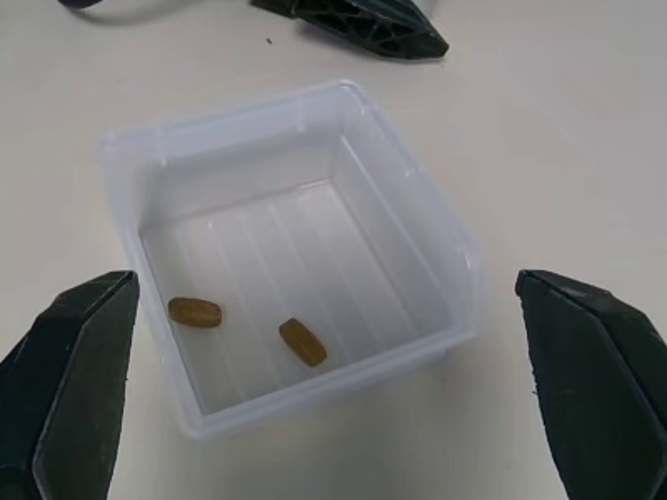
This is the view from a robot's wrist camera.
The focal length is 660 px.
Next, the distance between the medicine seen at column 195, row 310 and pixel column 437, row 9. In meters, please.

0.263 m.

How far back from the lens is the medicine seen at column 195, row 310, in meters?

0.235 m.

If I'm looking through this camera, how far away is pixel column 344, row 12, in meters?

0.333 m.

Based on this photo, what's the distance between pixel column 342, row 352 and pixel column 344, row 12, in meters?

0.183 m.

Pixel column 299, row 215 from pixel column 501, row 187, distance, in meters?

0.097 m.

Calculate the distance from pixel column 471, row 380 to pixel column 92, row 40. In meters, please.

0.263 m.

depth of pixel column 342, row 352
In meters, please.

0.241 m.

